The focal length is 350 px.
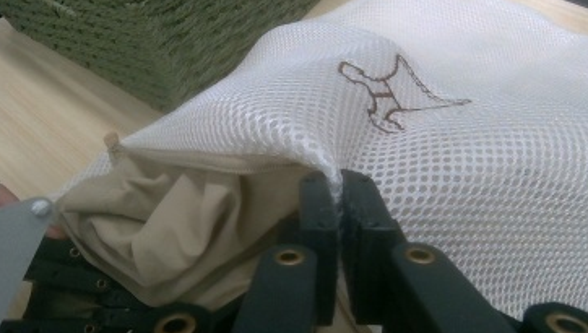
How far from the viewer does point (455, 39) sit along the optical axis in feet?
1.057

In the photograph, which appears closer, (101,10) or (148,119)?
(101,10)

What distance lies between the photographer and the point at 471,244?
129mm

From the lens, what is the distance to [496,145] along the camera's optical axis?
142 mm

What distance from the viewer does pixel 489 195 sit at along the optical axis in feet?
0.415

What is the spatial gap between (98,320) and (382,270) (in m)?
0.166

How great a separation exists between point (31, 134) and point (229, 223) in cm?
25.8

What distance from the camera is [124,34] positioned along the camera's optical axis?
0.802 feet

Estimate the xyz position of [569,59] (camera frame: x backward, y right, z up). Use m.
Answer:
(-0.305, 0.242, 0.094)

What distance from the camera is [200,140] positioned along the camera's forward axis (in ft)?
0.424

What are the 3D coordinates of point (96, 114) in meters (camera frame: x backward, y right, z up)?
(-0.315, -0.174, 0.046)

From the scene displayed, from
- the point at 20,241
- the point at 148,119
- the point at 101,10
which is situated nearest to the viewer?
the point at 20,241

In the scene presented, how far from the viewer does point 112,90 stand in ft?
1.076

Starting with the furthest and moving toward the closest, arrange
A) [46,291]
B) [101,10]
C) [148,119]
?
1. [148,119]
2. [101,10]
3. [46,291]

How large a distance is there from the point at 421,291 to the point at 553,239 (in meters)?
0.131

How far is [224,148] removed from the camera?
12.2 cm

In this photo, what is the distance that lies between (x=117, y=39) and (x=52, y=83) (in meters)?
0.127

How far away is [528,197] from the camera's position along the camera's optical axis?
136mm

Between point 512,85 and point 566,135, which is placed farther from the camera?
point 512,85

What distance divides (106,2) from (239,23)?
0.098m

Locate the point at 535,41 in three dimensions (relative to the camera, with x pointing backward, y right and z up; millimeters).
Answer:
(-321, 222, 115)

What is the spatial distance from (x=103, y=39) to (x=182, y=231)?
196 millimetres

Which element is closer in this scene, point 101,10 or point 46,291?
point 46,291
